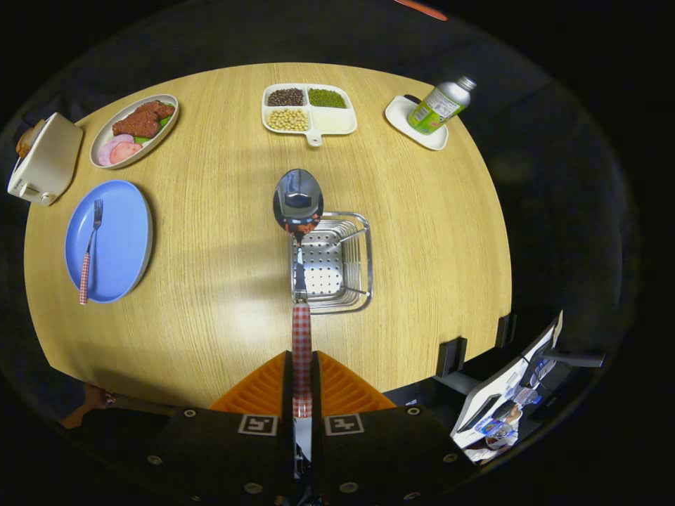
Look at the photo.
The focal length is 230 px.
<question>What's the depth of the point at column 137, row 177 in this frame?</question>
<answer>24.8 centimetres</answer>
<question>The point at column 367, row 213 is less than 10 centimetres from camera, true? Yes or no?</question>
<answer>No</answer>
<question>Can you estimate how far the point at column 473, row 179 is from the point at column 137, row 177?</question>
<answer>60.3 centimetres</answer>
